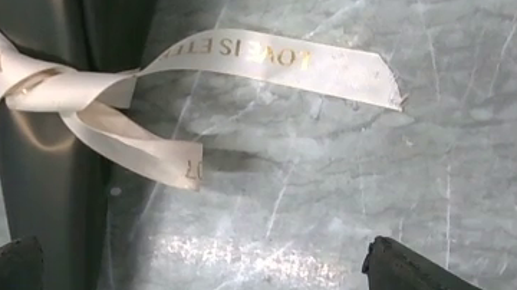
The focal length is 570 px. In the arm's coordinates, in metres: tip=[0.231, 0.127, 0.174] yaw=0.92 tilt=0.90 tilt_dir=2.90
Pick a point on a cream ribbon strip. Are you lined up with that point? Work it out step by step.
Cream ribbon strip: pixel (30, 83)
Where the gripper would land if lowered vertically: (358, 195)
Error right in the image ~ -0.147 m
Error up in the image ~ 0.058 m
Image right, in the arm's axes = (cos(yaw), sin(yaw)) = (cos(0.92), sin(0.92)) = (0.606, 0.796)
Image up, in the arm's axes = (-sin(yaw), cos(yaw)) = (-0.796, 0.606)
Move = error right * image right + error up * image up = -0.147 * (0.606, 0.796) + 0.058 * (-0.796, 0.606) = (-0.135, -0.082) m
New position = tip + move = (0.231, 0.127) + (-0.135, -0.082) = (0.096, 0.045) m
Length of the move = sqrt((-0.135)**2 + (-0.082)**2) = 0.158 m
Lined up (within 0.02 m)? 0.158 >= 0.02, so no
